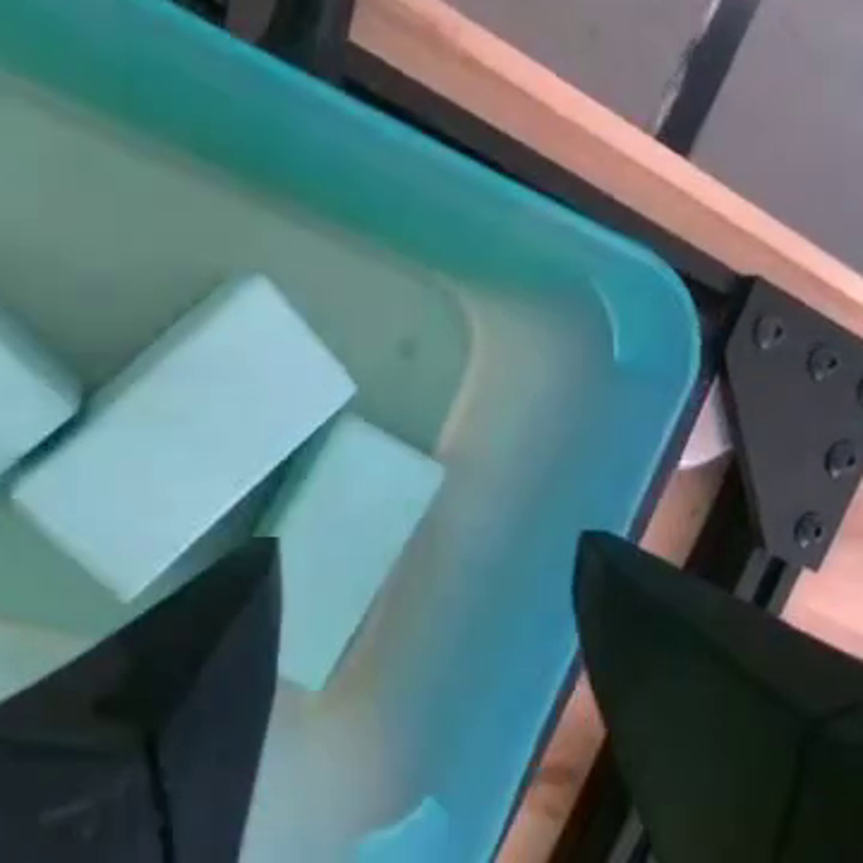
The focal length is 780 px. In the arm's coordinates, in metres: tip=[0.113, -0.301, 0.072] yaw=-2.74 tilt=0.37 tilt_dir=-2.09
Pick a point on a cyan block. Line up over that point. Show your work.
Cyan block: pixel (358, 490)
Spot straight below the gripper: (323, 488)
Gap right in the image ≈ 0.008 m
Gap up in the image ≈ -0.001 m
Image right, in the arm's axes = (cos(yaw), sin(yaw)) = (cos(-2.74), sin(-2.74)) = (-0.920, -0.391)
Image up, in the arm's axes = (-sin(yaw), cos(yaw)) = (0.391, -0.920)
Move = gap right · image right + gap up · image up = 0.008 · (-0.920, -0.391) + (-0.001) · (0.391, -0.920) = (-0.008, -0.002) m
Target = tip + move = (0.113, -0.301) + (-0.008, -0.002) = (0.105, -0.303) m
Length of the move = √((-0.008)² + (-0.002)²) = 0.008 m
Already lined up (within 0.02 m)? 0.008 < 0.02, so yes
